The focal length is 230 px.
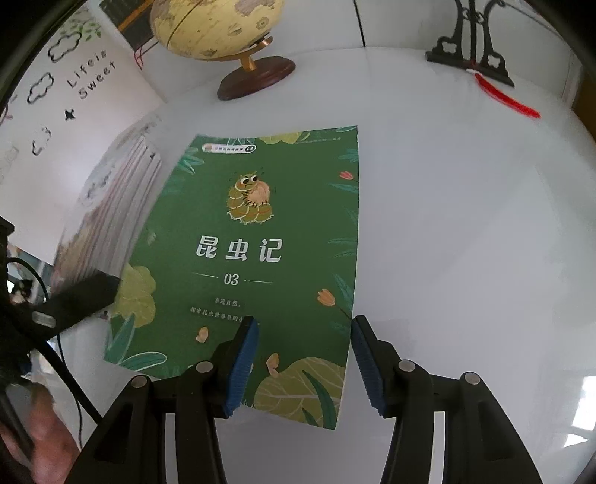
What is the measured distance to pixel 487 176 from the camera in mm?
128

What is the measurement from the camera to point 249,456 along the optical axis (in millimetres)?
108

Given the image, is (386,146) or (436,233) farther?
(386,146)

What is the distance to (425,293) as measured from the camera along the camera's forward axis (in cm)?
11.8

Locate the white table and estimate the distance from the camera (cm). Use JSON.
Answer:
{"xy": [465, 223], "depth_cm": 12.3}

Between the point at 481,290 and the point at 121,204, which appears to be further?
the point at 121,204

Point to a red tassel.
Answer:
[504,99]

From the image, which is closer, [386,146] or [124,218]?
[386,146]

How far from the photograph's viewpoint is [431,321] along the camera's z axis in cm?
11.1

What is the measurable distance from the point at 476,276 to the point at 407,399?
9.8cm

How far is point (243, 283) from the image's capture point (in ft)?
0.467

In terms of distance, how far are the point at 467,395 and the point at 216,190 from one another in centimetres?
21.0

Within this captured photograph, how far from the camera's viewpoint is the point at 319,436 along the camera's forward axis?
0.104 m

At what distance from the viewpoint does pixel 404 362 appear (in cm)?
7.4

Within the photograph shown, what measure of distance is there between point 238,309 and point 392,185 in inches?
5.25

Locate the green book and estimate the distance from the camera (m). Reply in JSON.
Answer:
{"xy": [260, 242], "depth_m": 0.151}

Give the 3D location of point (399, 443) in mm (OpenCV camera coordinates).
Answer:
(26, 47, 42)

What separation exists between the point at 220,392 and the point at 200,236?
12.8 centimetres

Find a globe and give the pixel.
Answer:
(212, 26)

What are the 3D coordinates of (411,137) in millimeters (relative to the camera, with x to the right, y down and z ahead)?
(95, -109, 159)

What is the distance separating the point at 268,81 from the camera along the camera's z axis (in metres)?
0.254
